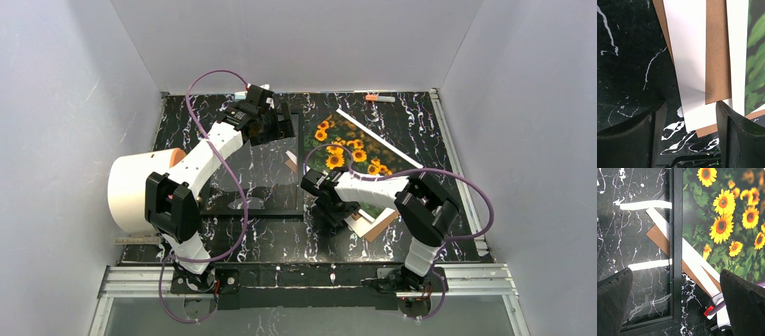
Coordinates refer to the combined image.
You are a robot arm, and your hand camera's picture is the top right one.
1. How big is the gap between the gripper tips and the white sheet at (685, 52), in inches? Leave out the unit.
2.2
